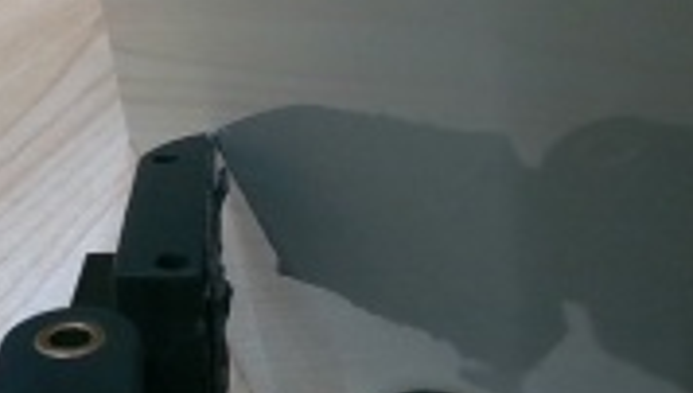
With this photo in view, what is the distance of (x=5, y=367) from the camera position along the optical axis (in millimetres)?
68

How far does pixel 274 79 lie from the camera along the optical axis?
0.293ft

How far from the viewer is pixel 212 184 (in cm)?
10.0

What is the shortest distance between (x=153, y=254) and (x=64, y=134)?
0.12 metres

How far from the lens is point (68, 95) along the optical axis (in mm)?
197

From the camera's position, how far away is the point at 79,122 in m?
0.19

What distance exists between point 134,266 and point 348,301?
2.4 cm

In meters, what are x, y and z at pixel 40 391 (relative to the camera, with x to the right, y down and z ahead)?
(-0.025, 0.016, 0.066)

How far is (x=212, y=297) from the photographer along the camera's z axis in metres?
0.09

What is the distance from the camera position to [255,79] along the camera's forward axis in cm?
9.3

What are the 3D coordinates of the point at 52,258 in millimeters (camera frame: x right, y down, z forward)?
(-61, 13, 169)

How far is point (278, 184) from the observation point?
97 mm

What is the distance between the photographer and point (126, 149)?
0.19 m

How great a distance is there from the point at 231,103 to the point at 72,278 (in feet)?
0.27

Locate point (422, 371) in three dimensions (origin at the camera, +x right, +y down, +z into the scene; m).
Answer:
(0.007, 0.017, 0.085)
